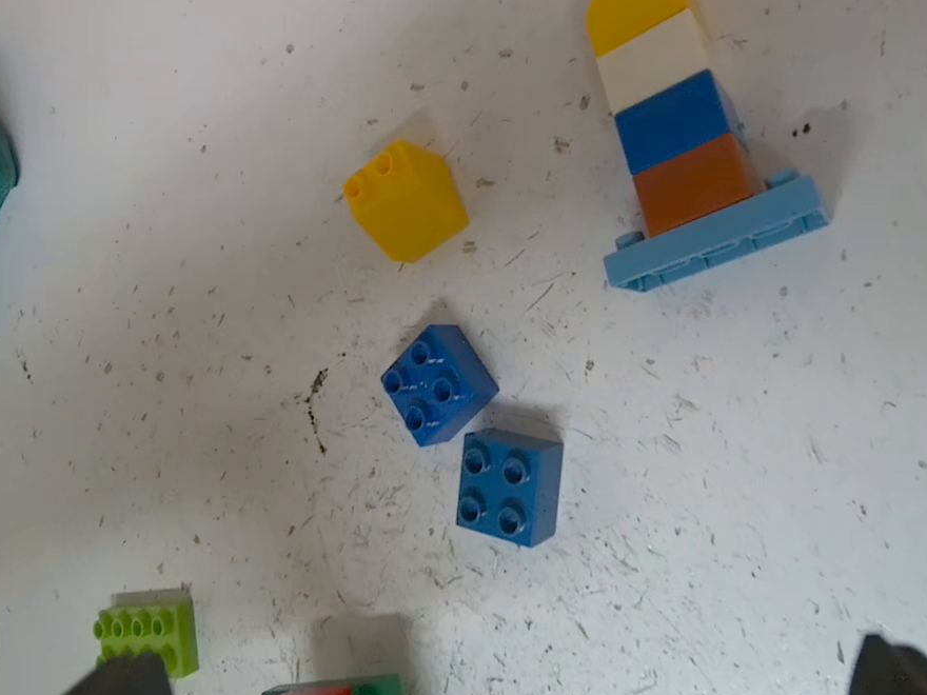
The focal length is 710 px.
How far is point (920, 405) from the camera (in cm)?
20.7
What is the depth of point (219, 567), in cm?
34.3
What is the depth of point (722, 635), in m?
0.230
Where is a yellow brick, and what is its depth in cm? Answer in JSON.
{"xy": [405, 201], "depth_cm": 27.0}
